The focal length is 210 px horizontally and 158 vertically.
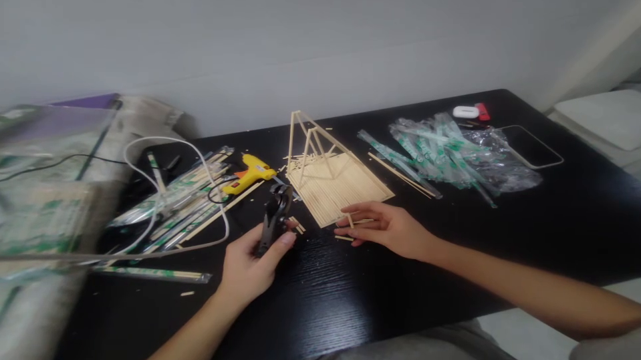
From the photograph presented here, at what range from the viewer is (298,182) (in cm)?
44.6

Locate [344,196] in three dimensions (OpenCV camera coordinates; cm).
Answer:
(4.8, 4.2, 40.6)

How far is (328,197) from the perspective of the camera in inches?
16.24

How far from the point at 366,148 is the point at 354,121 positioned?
3.83 inches

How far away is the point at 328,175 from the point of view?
440 mm

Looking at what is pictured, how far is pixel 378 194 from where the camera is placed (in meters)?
0.392

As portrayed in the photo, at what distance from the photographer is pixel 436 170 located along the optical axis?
394 millimetres

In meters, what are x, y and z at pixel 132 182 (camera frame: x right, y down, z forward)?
(-0.397, 0.008, 0.522)

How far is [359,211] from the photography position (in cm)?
32.1

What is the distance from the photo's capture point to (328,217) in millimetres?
386

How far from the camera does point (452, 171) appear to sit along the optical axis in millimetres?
393

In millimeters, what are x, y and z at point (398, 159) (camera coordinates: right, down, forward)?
(167, -58, 438)

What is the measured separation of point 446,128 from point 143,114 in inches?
30.62

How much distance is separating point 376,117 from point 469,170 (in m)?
0.280

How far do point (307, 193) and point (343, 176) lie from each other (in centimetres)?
8.3

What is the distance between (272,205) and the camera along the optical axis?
0.826 ft
